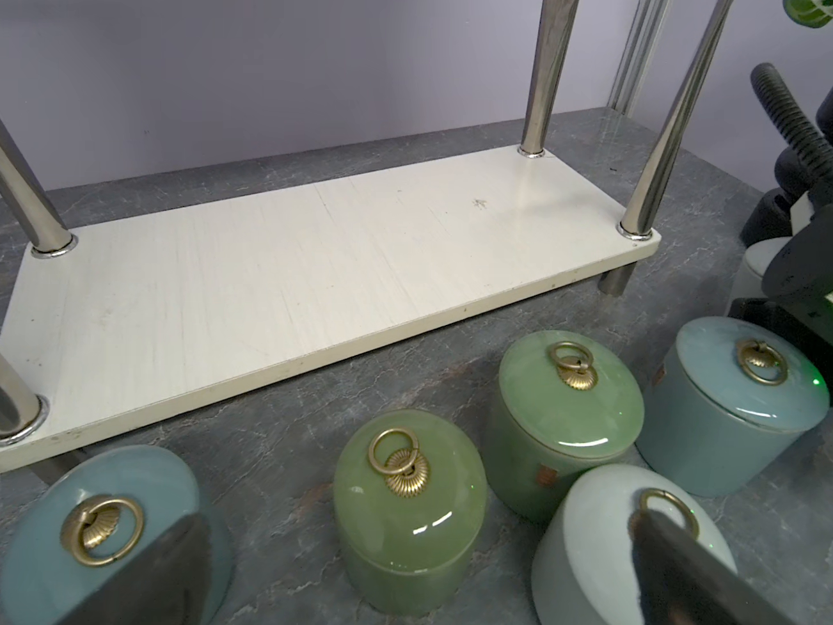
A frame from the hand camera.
### Tell me how much farther the gripper must advance to line up with the pale blue canister at (737, 393). Tell me briefly.
Still 13.2 centimetres.

### Vertical misalignment, gripper frame, to the glossy white ceramic canister at (583, 580): how much and which way? Tell me briefly.
10.2 centimetres down in the wrist view.

### Is the floor green canister at (567, 402) less than 10 centimetres from where the fingers end?
no

### teleop check: sideways distance from claw to the pale blue canister at (737, 393)? Tell me briefly.
Maybe 18.5 centimetres to the right.

### Can you confirm the glossy white ceramic canister at (583, 580) lies to the right of the end effector?
yes

